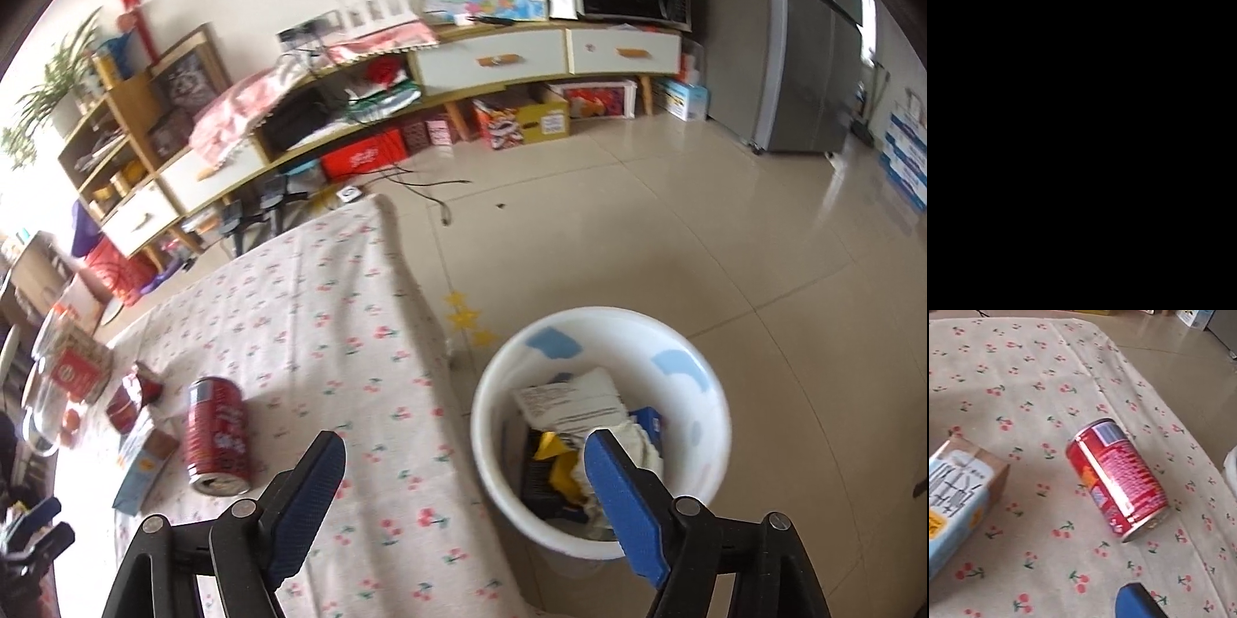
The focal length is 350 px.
Which is nearer to the camera, would you say: the surface at column 960, row 550 or the surface at column 1168, row 584? Use a full sentence.
Answer:
Between the surface at column 960, row 550 and the surface at column 1168, row 584, the one more in the foreground is the surface at column 960, row 550.
Which is nearer to the camera, would you say: the surface at column 1166, row 353 or the surface at column 1190, row 510? Use a full sentence.
Answer:
Between the surface at column 1166, row 353 and the surface at column 1190, row 510, the one more in the foreground is the surface at column 1190, row 510.
Which is nearer to the camera, would you say: the surface at column 1166, row 361 or the surface at column 998, row 331? Use a full sentence.
Answer:
Between the surface at column 1166, row 361 and the surface at column 998, row 331, the one more in the foreground is the surface at column 998, row 331.
In this picture, how far from the camera is the surface at column 1008, row 429? Use a full sentence.
Answer:
Measured from the camera, the surface at column 1008, row 429 is 29.9 cm away.
